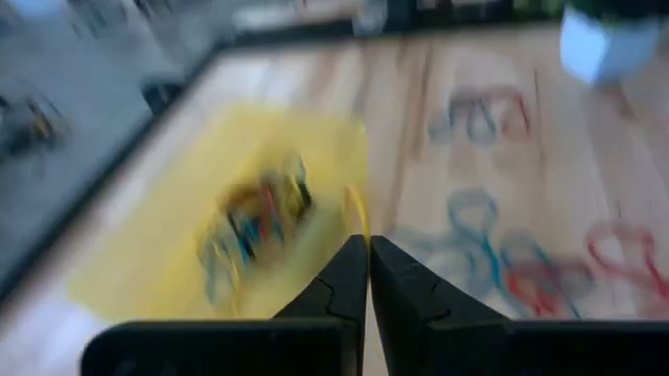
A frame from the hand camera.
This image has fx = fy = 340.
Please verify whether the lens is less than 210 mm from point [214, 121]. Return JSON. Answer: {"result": false}
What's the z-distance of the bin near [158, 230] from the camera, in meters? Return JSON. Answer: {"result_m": 0.375}
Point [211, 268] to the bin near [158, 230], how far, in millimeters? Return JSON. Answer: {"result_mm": 89}
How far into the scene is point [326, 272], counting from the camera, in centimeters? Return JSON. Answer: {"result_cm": 7.8}
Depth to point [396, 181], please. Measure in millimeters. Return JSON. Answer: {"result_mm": 357}
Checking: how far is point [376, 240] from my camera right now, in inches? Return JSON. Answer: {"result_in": 4.0}
